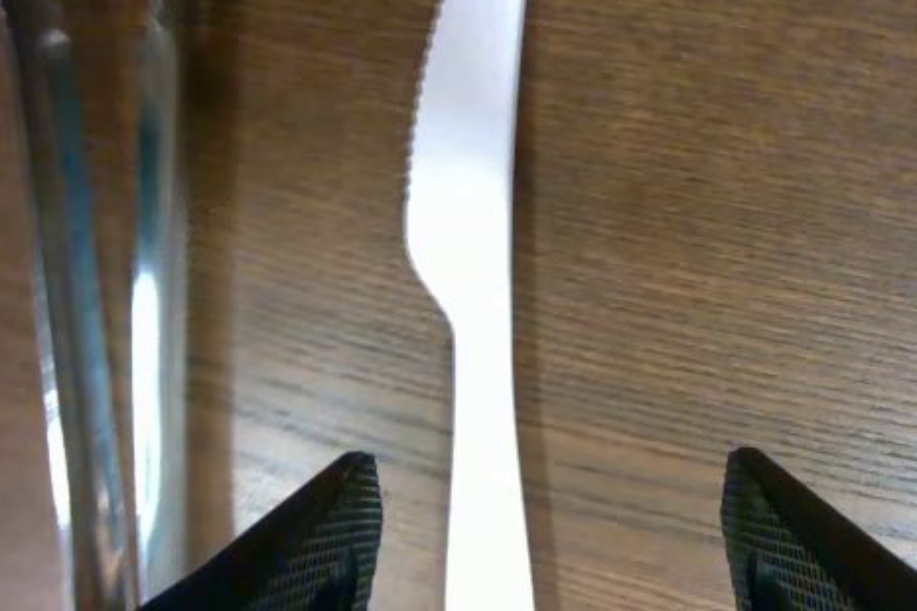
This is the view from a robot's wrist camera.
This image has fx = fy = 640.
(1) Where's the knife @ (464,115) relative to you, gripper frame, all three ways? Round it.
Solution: 2 cm to the left, 4 cm up, 6 cm forward
